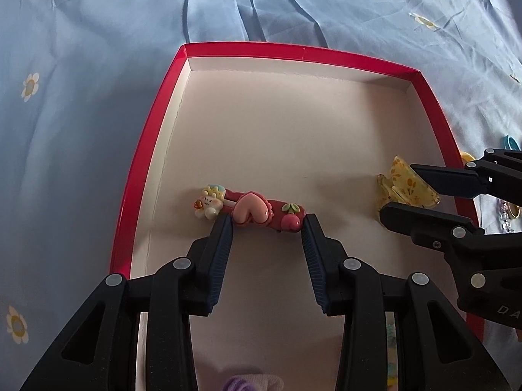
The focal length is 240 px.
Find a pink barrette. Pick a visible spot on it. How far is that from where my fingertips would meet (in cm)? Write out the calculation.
Where the fingertips would meet: pixel (266, 222), depth ≈ 13.1 cm
Pink barrette: pixel (246, 208), depth ≈ 11.9 cm
Ahead = object depth - fingertip depth = 11.9 - 13.1 = -1.2 cm
Right of the fingertips ≈ -1.0 cm
Down from the fingertips ≈ -1.0 cm
Distance = √(ahead² + right² + down²) = √((-1.2)² + (-1.0)² + (-1.0)²) = 1.9 cm
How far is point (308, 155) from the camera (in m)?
0.151
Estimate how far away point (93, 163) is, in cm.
15.7
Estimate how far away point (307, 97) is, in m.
0.175
